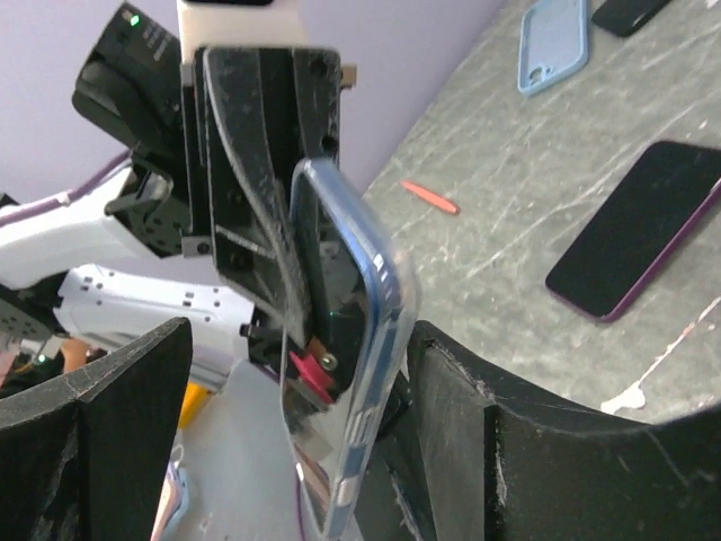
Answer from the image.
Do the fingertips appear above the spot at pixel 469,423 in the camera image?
Yes.
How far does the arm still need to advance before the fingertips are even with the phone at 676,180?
The phone at 676,180 is 19.9 centimetres ahead.
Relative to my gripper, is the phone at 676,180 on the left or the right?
Right!
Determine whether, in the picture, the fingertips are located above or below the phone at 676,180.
In the picture, the fingertips are below the phone at 676,180.
